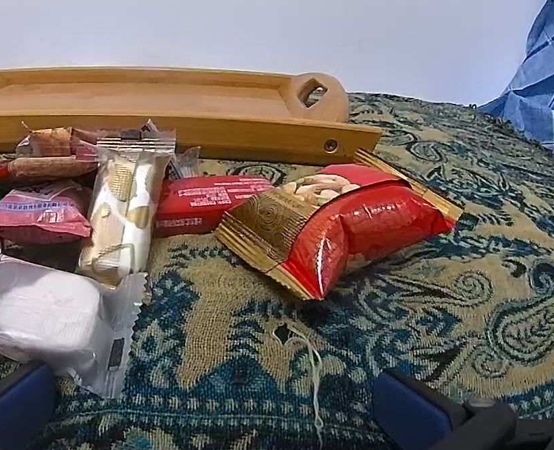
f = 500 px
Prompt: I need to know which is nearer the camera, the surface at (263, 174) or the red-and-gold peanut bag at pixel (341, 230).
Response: The red-and-gold peanut bag at pixel (341, 230)

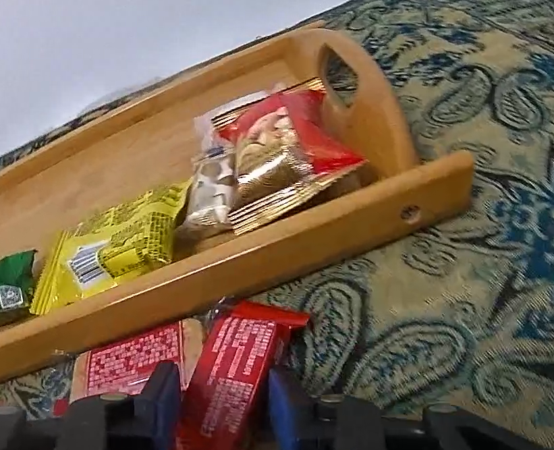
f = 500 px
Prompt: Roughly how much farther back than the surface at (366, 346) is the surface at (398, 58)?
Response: 0.167 meters

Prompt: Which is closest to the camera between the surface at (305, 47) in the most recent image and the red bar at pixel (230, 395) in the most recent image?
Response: The red bar at pixel (230, 395) in the most recent image

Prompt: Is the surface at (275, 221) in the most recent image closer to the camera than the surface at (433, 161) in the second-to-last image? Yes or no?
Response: Yes

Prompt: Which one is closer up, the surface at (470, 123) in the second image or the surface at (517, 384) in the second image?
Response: The surface at (517, 384) in the second image

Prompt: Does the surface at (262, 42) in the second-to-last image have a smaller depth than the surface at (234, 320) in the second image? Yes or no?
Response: No

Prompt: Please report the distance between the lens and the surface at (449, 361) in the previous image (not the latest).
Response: 0.167 meters

